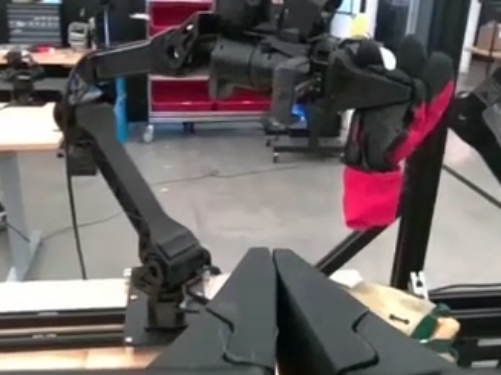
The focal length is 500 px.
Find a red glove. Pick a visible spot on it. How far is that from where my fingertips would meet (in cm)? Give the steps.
Where the fingertips would meet: pixel (273, 276), depth ≈ 11.0 cm
Red glove: pixel (388, 129), depth ≈ 45.3 cm
Forward = object depth - fingertip depth = 45.3 - 11.0 = 34.3 cm
Right of the fingertips ≈ 13.7 cm
Down from the fingertips ≈ -7.4 cm
Total distance = √(forward² + right² + down²) = √(34.3² + 13.7² + (-7.4)²) = 37.7 cm
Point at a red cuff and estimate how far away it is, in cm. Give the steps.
Pixel: (371, 187)
Edge pixels: (342, 198), (399, 201)
Span in pixels = √((399 - 342)² + (201 - 198)²) = 57 px
Physical span ≈ 5.4 cm
Depth = focal length · physical span / span in pixels = 500 · 5.4 / 57 = 47.4 cm
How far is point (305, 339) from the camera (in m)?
0.074
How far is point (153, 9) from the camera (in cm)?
427.4
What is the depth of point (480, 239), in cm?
293.6
